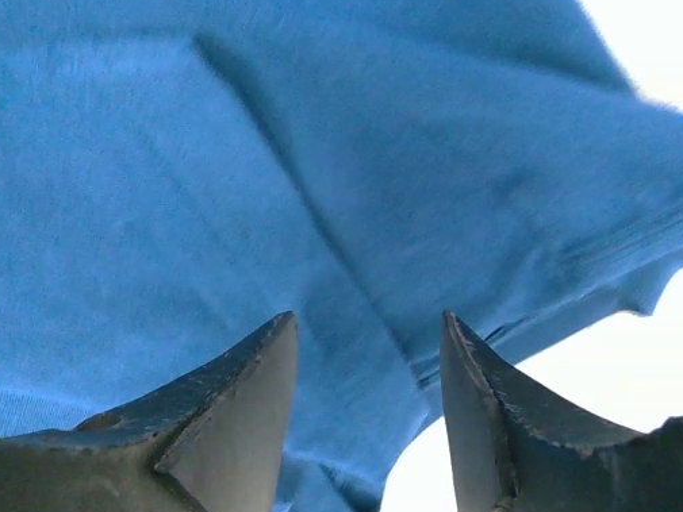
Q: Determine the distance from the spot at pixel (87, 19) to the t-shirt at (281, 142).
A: A string stretched from the spot at pixel (87, 19) to the t-shirt at (281, 142) would measure 4.7cm.
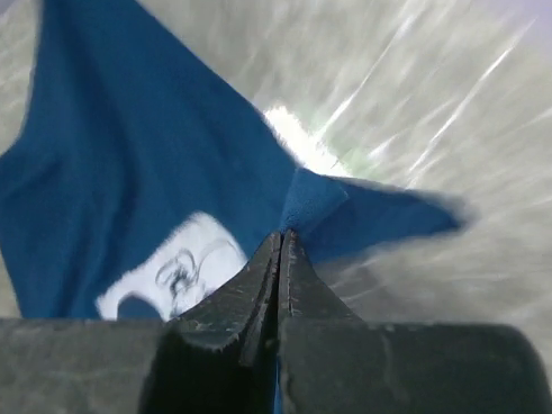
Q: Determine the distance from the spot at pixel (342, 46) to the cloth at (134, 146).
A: A string stretched from the spot at pixel (342, 46) to the cloth at (134, 146) would measure 26.8cm.
